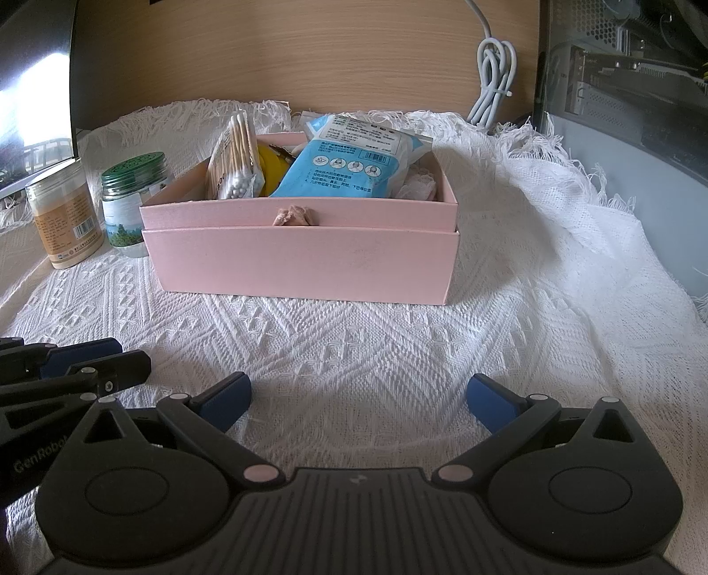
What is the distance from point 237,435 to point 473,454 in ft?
0.35

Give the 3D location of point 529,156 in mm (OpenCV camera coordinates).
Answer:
(143, -117, 230)

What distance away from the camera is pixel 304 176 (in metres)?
0.17

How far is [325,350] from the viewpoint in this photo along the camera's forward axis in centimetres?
17.0

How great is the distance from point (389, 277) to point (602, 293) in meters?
0.13

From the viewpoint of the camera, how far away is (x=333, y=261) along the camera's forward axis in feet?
0.55

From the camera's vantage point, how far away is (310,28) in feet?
0.98

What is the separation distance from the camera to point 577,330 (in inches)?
6.79

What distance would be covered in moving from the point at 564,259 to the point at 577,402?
0.12m

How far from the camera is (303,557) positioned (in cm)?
3.6

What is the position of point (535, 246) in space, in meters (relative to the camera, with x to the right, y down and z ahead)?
(0.151, -0.042, 0.249)

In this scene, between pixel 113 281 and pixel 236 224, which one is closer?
pixel 236 224

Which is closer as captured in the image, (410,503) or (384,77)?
(410,503)

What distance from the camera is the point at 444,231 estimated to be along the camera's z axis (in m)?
0.15

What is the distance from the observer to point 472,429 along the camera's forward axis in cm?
13.1

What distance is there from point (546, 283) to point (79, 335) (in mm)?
342

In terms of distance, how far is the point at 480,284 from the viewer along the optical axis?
0.698ft

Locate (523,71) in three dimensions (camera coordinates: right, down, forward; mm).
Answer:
(209, -284, 303)

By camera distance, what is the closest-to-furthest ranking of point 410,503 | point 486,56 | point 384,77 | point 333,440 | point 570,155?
point 410,503, point 333,440, point 570,155, point 486,56, point 384,77

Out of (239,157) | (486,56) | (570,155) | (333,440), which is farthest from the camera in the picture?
(486,56)

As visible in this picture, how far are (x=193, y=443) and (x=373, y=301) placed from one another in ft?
0.45

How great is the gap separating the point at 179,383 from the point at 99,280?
0.528 feet

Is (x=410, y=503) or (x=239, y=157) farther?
(x=239, y=157)
